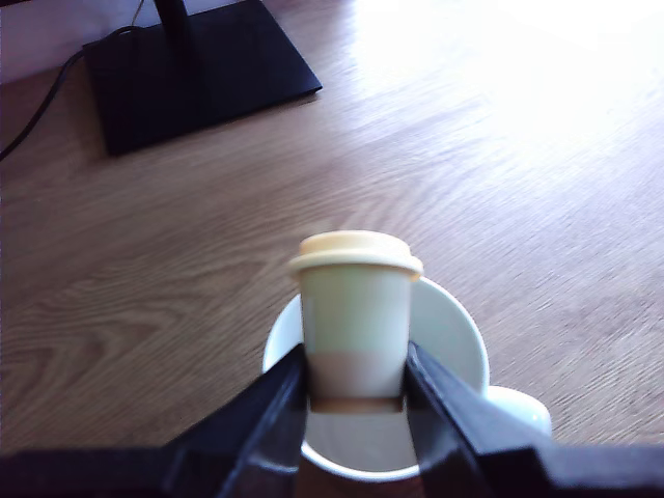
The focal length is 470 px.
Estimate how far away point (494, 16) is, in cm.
47.5
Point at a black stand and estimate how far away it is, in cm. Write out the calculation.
Position in the image: (178, 77)
Edges: (93, 91), (282, 31)
Size in the image = sqrt((282 - 93)**2 + (91 - 31)**2) = 198 px
True size ~ 18.8 cm
Depth = focal length * true size / size in the image = 470 * 18.8 / 198 = 44.6 cm
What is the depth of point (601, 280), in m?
0.278
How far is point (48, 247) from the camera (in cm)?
32.7
